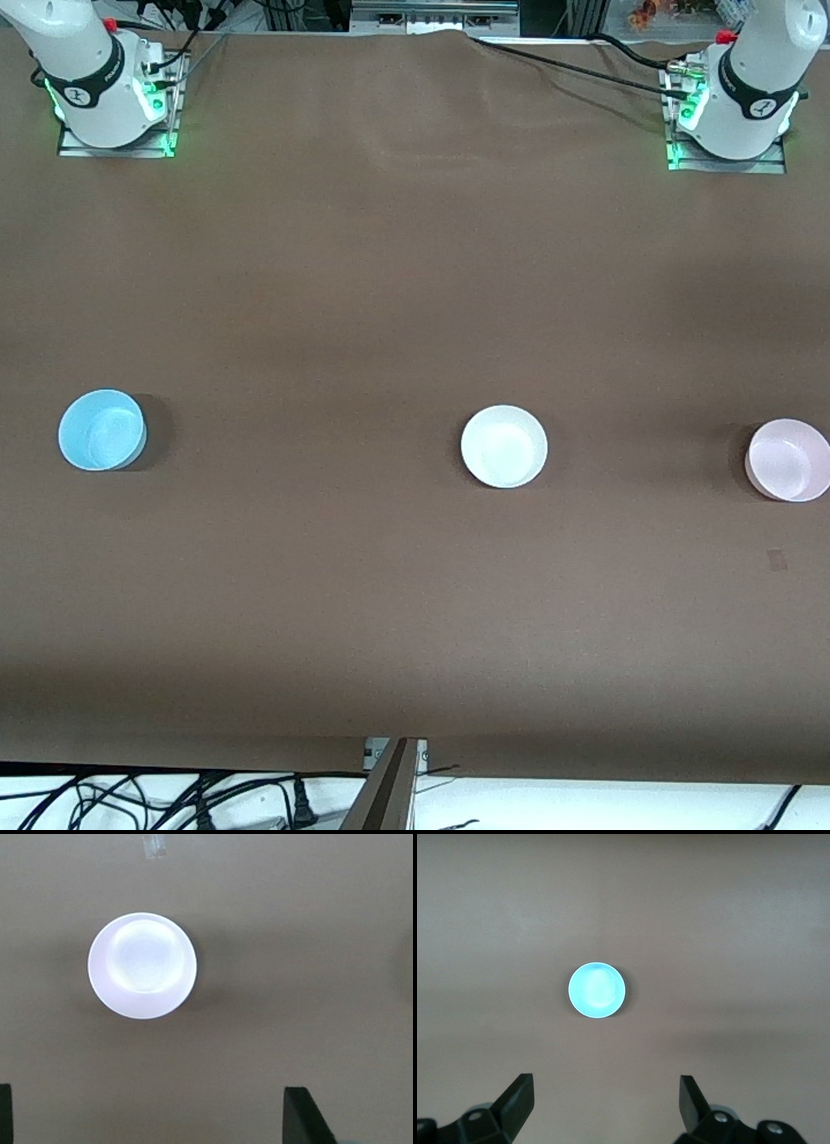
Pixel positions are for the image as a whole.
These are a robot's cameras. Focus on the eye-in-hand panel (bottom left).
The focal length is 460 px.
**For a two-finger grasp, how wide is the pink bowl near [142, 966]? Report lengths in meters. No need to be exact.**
roughly 0.12 m

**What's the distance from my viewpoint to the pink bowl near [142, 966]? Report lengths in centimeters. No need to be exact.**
Close to 55 cm.

